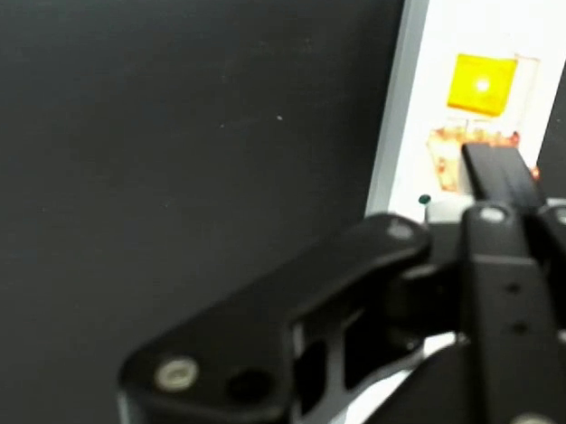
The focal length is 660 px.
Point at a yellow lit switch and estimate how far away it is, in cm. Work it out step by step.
Location: (483, 84)
Edge pixels: (452, 77), (511, 90)
Size in pixels = √((511 − 452)² + (90 − 77)²) = 60 px
Actual size ≈ 2.1 cm
Distance = focal length × actual size ÷ size in pixels = 660 × 2.1 ÷ 60 = 23.1 cm
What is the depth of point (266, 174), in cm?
26.6
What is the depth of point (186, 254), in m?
0.275
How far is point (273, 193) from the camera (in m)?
0.270
